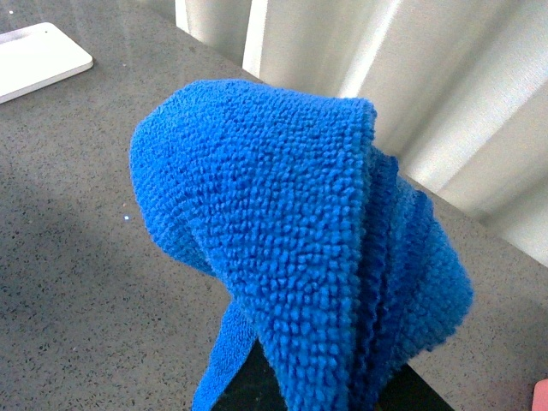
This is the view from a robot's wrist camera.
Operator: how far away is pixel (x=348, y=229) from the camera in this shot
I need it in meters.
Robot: 0.063 m
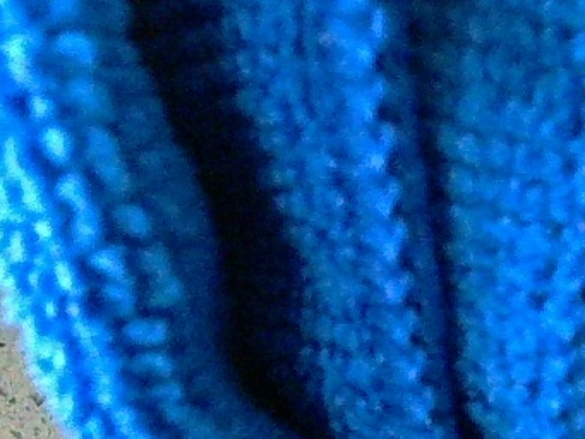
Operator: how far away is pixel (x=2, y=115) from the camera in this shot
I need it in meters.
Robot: 0.054 m
